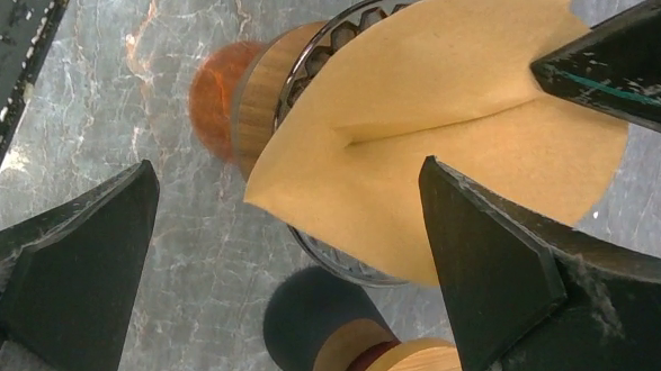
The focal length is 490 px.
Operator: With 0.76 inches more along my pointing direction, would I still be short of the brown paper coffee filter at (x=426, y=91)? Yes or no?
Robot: yes
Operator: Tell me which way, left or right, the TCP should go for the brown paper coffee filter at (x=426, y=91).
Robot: right
